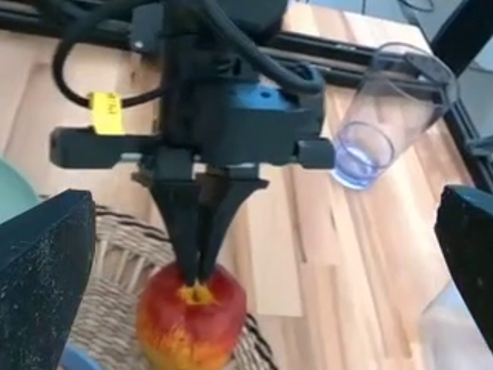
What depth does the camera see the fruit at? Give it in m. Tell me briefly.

That's 0.310 m.

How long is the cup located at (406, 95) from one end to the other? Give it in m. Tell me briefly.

close to 0.156 m

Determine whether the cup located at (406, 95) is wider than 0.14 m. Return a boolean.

false

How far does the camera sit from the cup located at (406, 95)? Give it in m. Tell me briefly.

Looks like 0.449 m.

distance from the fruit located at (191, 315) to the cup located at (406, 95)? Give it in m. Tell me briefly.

Somewhere around 0.271 m.

